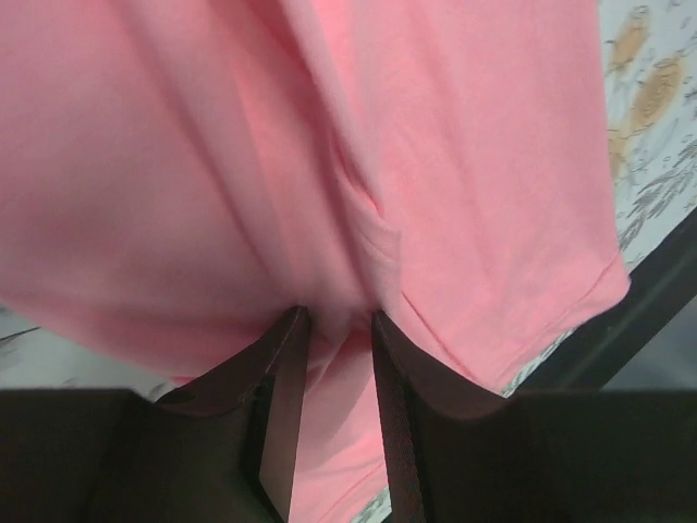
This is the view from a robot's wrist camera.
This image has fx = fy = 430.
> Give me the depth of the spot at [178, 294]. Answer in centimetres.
12.8
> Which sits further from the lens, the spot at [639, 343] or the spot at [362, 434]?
spot at [639, 343]
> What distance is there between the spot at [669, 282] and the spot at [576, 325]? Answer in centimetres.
11.0
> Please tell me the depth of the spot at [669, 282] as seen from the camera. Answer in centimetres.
30.2
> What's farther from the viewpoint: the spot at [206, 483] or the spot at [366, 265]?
spot at [366, 265]
